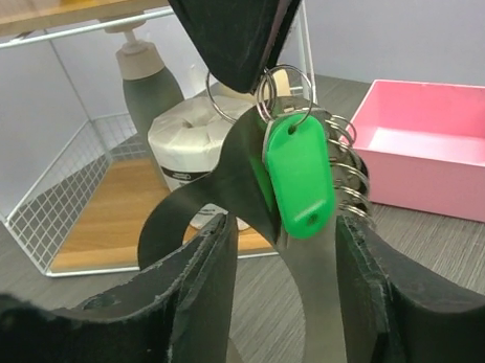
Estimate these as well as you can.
**Question:** Is the gripper more to the left than the pink bin at pixel (439, 146) is? Return a boolean.
**Answer:** True

**Question:** The gripper tips — how far from the tag at pixel (294, 152)? I need it in centimeters. Round it.
**Answer:** 3

**Question:** Report the distance the pink bin at pixel (439, 146) lies ahead of the fingertips along the gripper's heading. I need it in centimeters. Round it.
**Answer:** 26

